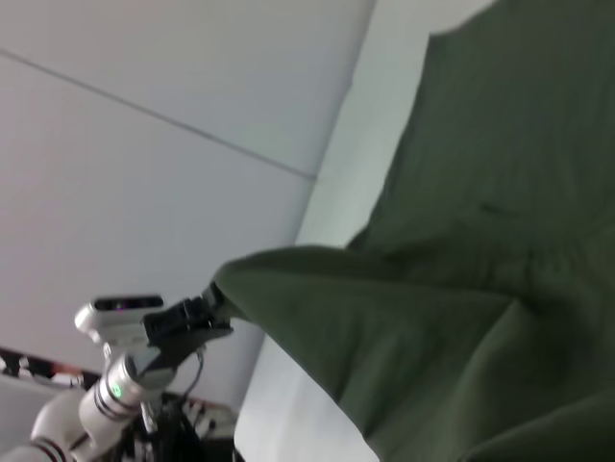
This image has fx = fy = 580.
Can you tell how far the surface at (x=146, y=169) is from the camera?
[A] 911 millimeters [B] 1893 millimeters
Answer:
A
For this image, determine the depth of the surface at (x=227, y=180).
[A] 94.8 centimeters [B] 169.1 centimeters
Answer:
A
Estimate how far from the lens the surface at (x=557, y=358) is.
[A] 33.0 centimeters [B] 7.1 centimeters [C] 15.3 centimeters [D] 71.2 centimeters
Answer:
A
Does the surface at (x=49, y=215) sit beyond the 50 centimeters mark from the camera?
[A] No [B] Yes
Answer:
B
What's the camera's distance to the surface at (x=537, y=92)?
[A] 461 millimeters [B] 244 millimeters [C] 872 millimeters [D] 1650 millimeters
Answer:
A
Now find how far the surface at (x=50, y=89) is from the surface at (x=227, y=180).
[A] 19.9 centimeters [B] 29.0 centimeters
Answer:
B
